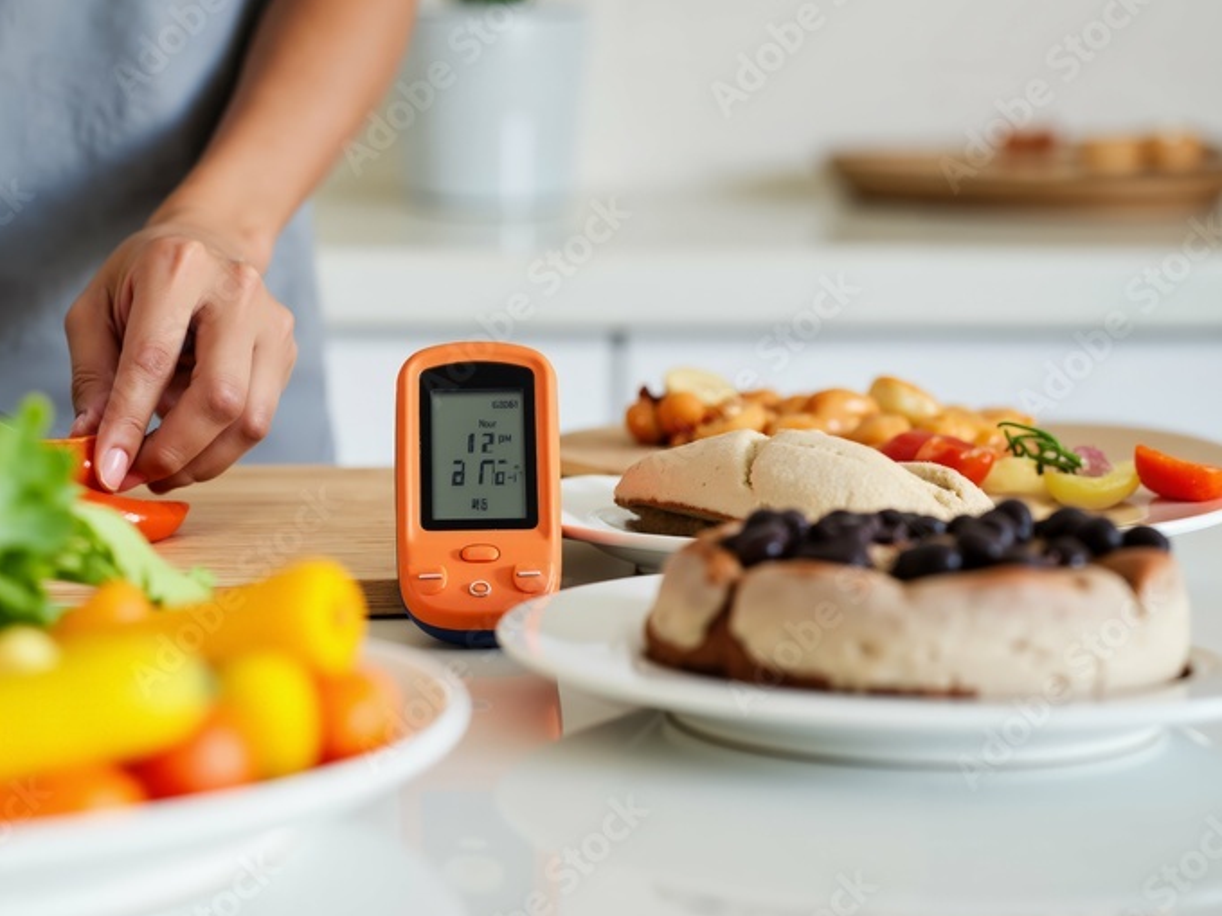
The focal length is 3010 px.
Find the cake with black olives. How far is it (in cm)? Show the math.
Pixel: (927, 603)
Edge pixels: (657, 603), (1186, 609)
Apparent size = √((1186 - 657)² + (609 - 603)²) = 529 px
True size ≈ 15.9 cm
Depth = focal length · true size / apparent size = 3010 · 15.9 / 529 = 90.5 cm
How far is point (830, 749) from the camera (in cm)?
93.3
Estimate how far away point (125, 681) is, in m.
0.749
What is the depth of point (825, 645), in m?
0.901
